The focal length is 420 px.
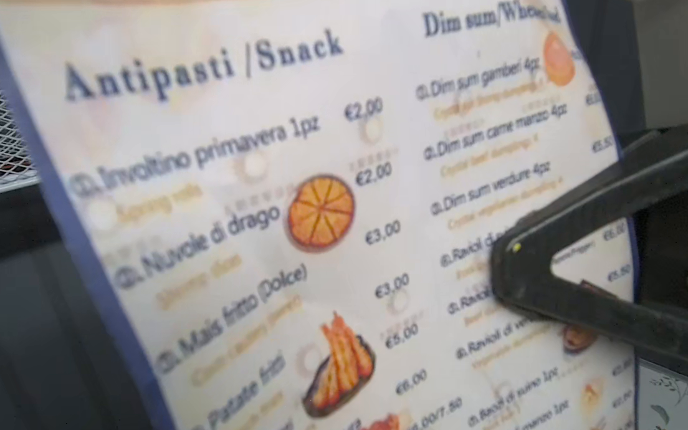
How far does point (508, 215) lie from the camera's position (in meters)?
0.112

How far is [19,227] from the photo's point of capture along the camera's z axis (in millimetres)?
356

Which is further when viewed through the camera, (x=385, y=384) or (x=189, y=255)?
(x=385, y=384)

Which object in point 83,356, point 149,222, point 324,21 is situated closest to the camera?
point 149,222

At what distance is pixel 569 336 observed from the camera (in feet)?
0.405

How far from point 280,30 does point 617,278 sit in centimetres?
11.6

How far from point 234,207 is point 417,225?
0.147 ft

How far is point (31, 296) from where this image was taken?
370 millimetres

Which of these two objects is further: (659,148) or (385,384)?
(659,148)

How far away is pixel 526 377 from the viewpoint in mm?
118

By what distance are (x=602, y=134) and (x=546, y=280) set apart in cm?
4.6

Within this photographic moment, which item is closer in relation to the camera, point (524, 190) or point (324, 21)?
point (324, 21)

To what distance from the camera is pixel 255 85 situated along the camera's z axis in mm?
78

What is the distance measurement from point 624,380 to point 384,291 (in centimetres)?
10.0

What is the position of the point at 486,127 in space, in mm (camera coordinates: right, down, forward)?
(36, -20, 108)

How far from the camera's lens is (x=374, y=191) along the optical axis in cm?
9.3

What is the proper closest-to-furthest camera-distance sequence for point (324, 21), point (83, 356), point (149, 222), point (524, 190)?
point (149, 222)
point (324, 21)
point (524, 190)
point (83, 356)

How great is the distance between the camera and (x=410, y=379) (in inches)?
3.93

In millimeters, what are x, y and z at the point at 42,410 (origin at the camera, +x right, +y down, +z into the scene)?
(-294, 179, 392)

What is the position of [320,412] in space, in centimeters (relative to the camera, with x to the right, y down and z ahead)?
(-0.5, 3.9, 8.5)

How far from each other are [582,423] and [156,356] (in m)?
0.131

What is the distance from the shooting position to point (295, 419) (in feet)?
0.265

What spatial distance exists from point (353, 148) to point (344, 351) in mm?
41
